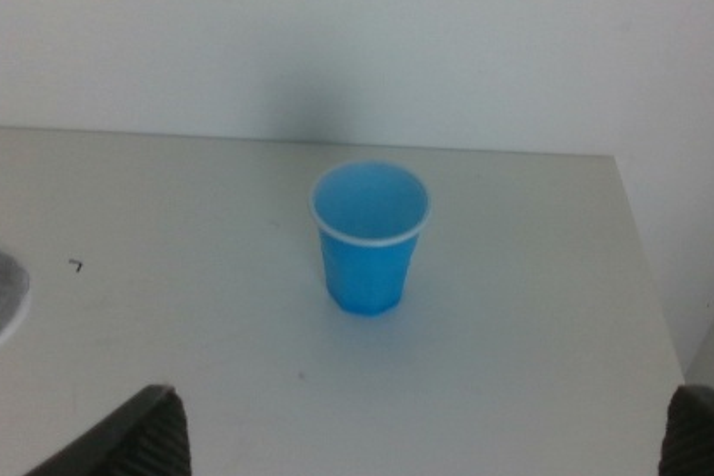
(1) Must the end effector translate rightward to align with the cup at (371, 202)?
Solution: no
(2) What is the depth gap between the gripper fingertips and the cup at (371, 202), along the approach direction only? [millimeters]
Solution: 357 mm
